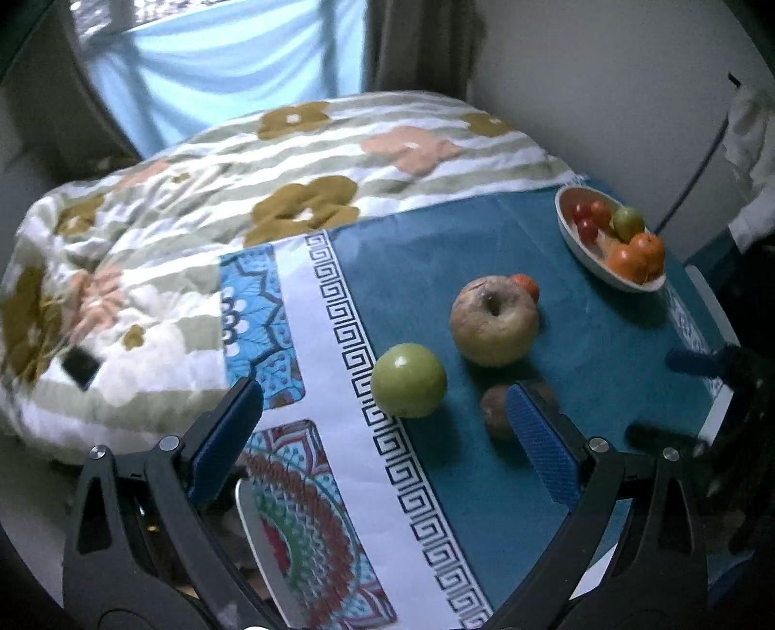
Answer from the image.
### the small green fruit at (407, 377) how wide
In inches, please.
2.0

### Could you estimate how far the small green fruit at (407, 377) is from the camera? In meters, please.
0.188

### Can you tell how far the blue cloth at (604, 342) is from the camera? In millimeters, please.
254

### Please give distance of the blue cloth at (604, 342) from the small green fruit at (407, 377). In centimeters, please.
23.0

